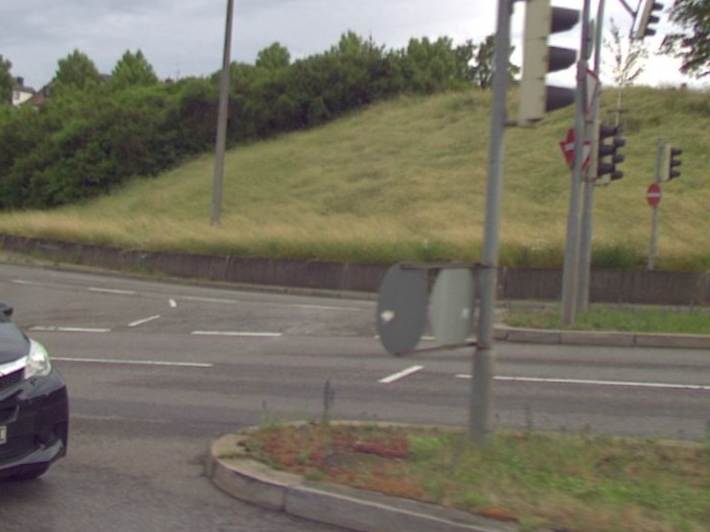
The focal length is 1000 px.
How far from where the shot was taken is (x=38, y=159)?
57315 mm

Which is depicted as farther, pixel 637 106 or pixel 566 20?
pixel 637 106

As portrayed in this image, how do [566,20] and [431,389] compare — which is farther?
[431,389]

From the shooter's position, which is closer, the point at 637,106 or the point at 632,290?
the point at 632,290

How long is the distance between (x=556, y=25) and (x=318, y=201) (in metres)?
32.2

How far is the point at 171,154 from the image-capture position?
5325 cm

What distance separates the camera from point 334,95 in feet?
172

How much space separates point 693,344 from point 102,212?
38998 millimetres

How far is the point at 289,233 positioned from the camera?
34.3 metres

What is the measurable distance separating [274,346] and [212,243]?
19601 millimetres

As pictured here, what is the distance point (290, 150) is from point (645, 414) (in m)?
41.5

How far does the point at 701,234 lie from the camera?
27141mm

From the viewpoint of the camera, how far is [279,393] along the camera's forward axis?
10.6 meters

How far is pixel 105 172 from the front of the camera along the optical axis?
52.5 m

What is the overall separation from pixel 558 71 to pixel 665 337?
8.58 metres

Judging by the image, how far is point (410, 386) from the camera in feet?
36.9

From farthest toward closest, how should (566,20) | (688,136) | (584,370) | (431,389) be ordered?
1. (688,136)
2. (584,370)
3. (431,389)
4. (566,20)

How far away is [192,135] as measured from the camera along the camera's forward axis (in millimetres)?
54876

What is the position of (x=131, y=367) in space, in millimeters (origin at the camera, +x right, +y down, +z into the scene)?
(-2830, 1245, 12491)

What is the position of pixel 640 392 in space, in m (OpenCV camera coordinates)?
(2.94, 1.28, 10.70)

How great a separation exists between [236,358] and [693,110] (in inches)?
1199

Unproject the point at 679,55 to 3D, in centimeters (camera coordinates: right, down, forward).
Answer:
(1479, -943, 4696)

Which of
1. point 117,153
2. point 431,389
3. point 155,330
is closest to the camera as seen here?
point 431,389
